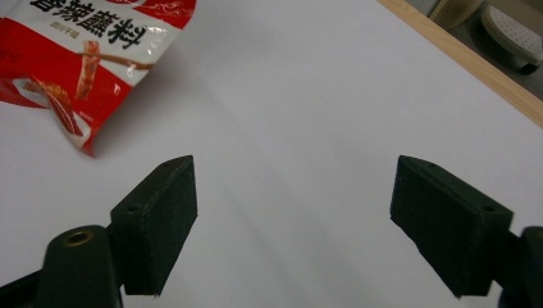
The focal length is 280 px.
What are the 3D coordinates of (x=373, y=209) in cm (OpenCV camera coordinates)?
(8.0, 4.4, 21.7)

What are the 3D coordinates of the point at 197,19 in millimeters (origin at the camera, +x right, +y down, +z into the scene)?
(-80, -146, 302)

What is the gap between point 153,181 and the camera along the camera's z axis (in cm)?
7.8

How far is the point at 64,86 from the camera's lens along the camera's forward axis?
196mm

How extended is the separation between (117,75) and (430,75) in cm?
32.0

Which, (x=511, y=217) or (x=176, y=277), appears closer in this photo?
(x=511, y=217)

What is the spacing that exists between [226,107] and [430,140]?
0.641 ft

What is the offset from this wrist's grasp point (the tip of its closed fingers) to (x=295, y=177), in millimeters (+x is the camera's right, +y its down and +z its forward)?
(10, 12, 108)

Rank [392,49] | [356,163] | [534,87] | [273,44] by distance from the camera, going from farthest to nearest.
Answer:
[534,87] → [392,49] → [273,44] → [356,163]

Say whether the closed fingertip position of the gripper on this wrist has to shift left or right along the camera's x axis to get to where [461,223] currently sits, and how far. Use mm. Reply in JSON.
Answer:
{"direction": "right", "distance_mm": 40}

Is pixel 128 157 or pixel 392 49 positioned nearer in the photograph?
pixel 128 157

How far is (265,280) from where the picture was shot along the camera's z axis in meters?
0.179

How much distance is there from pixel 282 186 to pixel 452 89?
9.38 inches

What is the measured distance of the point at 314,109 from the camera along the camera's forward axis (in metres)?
0.261

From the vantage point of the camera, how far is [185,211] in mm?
88

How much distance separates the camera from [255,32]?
306 mm

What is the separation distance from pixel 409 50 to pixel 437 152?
146 millimetres

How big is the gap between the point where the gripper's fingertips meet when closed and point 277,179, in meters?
0.106

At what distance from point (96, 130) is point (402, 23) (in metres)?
0.375

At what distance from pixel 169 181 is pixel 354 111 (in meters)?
0.224

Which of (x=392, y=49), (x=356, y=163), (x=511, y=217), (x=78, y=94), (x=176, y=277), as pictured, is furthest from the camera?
(x=392, y=49)

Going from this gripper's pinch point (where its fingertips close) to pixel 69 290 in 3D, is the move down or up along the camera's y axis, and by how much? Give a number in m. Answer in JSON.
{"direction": "down", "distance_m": 0.018}

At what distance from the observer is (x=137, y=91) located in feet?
0.786

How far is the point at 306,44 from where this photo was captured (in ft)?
1.017

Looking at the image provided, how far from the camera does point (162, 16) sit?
0.223 m

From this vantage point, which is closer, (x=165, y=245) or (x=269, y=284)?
(x=165, y=245)

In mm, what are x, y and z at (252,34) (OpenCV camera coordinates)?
(-20, -131, 305)
